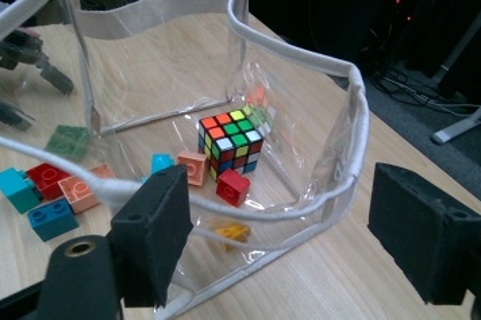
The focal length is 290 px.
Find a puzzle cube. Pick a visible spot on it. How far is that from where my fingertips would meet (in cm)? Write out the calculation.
Where the fingertips would meet: at (278, 184), depth: about 11.2 cm
Puzzle cube: at (230, 138), depth: about 32.7 cm
Forward = object depth - fingertip depth = 32.7 - 11.2 = 21.5 cm
Right of the fingertips: about -3.6 cm
Down from the fingertips: about -3.6 cm
Straight-line distance = sqrt(forward^2 + right^2 + down^2) = sqrt(21.5^2 + (-3.6)^2 + (-3.6)^2) = 22.1 cm
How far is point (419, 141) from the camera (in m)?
1.540
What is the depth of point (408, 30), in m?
1.412
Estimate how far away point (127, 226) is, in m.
0.065
